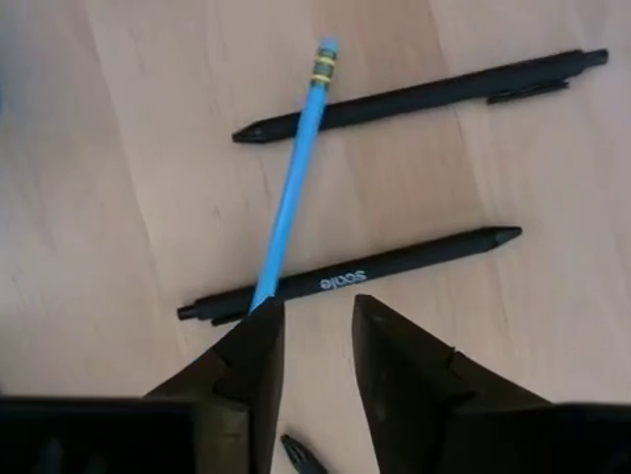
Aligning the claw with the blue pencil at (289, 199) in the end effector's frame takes 7 mm to the left and 10 mm up.
